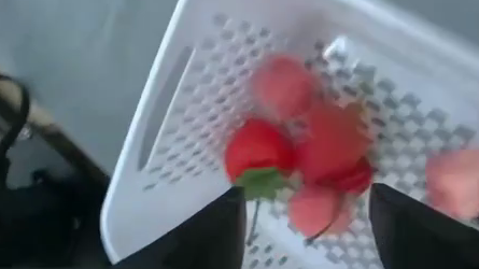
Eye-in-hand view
Input: What left-right shift would put the TCP in line with the white perforated tupperware at pixel (378, 147)? No need to be exact. Reply in plain English.
Output: Laterally, the white perforated tupperware at pixel (378, 147) lies away from the gripper tips by 5 cm to the right.
Input: How deep is the white perforated tupperware at pixel (378, 147) relative to the fingertips, in the gripper's pointing direction? No need to be exact. Reply in plain English.
Output: The remaining forward travel before the fingers are even with the white perforated tupperware at pixel (378, 147) is 8 cm.
